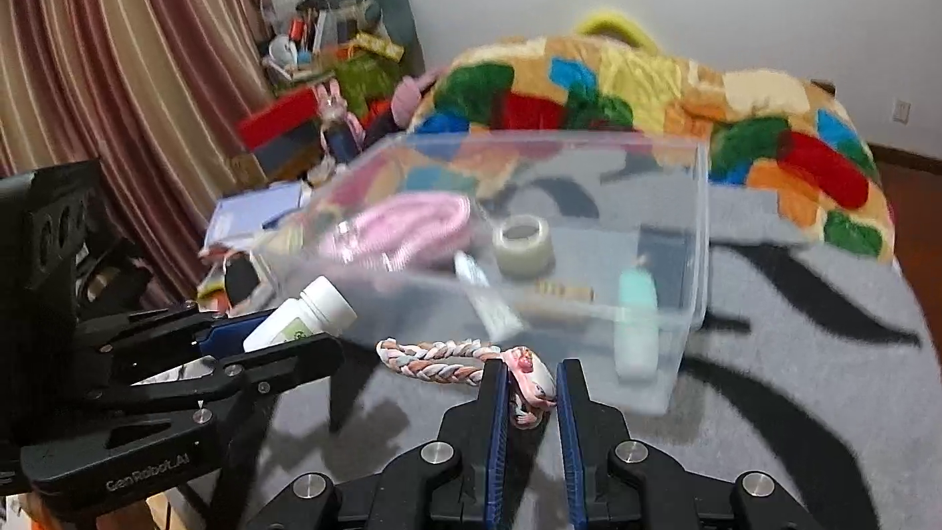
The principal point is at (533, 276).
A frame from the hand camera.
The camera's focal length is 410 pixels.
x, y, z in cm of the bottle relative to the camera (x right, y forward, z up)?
(-9.6, 15.8, -1.7)
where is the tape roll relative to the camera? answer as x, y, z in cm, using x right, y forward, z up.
(0.0, 26.2, 1.7)
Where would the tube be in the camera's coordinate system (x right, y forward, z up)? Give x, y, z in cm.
(-1.4, 16.9, -1.1)
